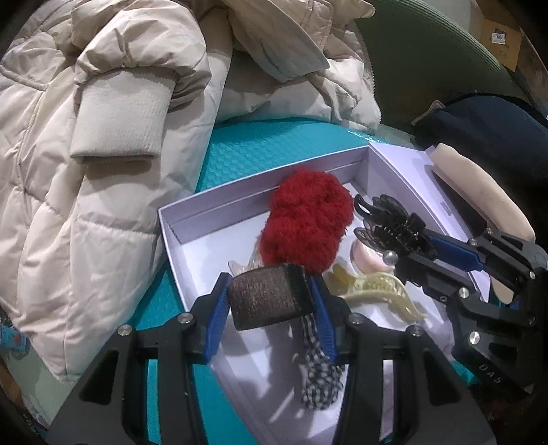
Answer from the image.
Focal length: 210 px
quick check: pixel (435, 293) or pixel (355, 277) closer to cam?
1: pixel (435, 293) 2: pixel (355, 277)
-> 1
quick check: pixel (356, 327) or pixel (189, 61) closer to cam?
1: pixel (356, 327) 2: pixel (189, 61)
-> 1
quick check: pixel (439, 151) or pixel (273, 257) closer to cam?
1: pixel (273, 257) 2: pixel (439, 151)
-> 1
